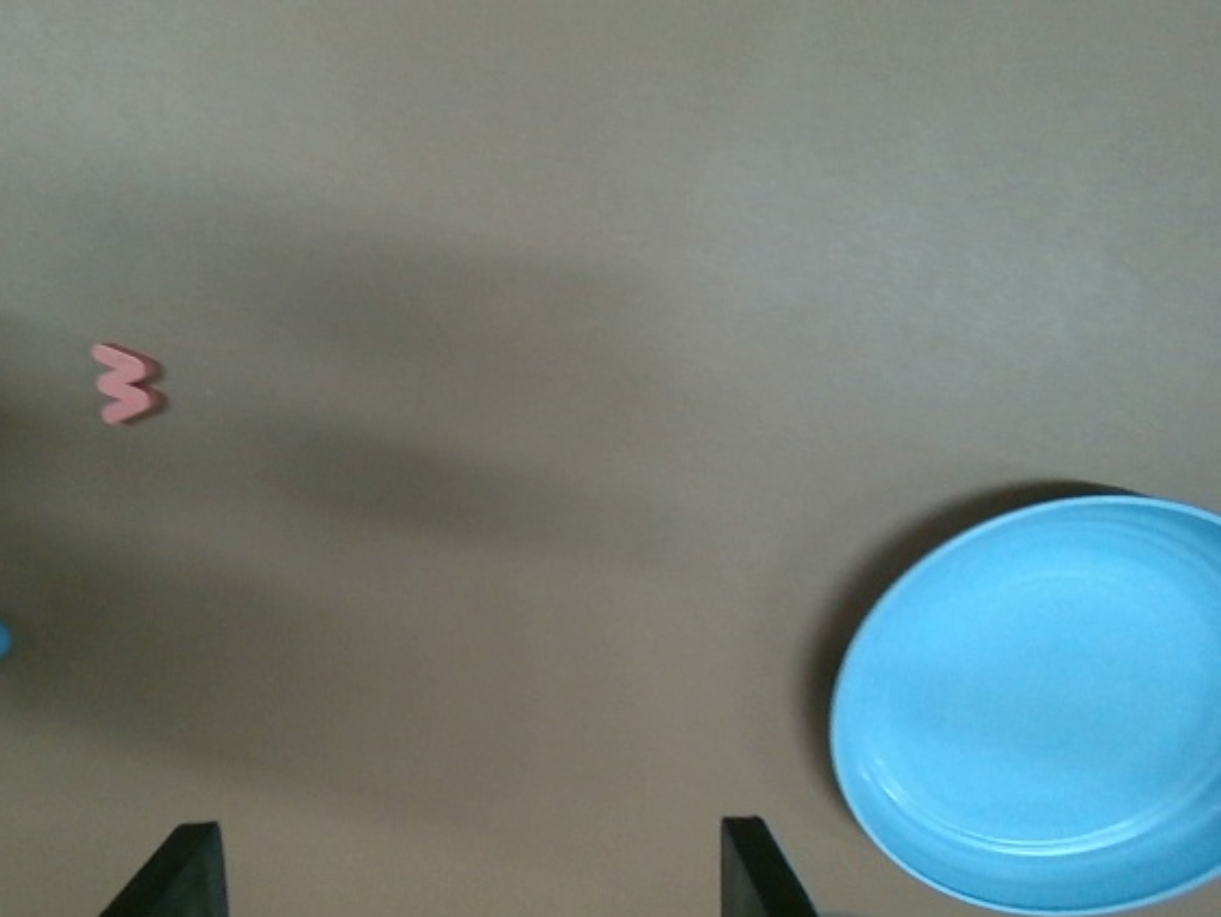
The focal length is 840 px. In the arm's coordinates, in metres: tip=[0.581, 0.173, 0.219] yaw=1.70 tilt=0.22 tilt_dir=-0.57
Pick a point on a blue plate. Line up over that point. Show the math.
Blue plate: pixel (1026, 729)
Spot straight below the gripper: (570, 520)
Error right in the picture ≈ 0.205 m
Error up in the picture ≈ -0.092 m
Picture right, in the arm's axes = (cos(yaw), sin(yaw)) = (cos(1.70), sin(1.70)) = (-0.129, 0.992)
Picture up, in the arm's axes = (-sin(yaw), cos(yaw)) = (-0.992, -0.129)
Move = error right × picture right + error up × picture up = 0.205 × (-0.129, 0.992) + (-0.092) × (-0.992, -0.129) = (0.065, 0.215) m
New position = tip + move = (0.581, 0.173) + (0.065, 0.215) = (0.646, 0.388) m
Distance to move = √(0.065² + 0.215²) = 0.225 m
Lined up before moving (within 0.02 m)? 0.225 ≥ 0.02, so no
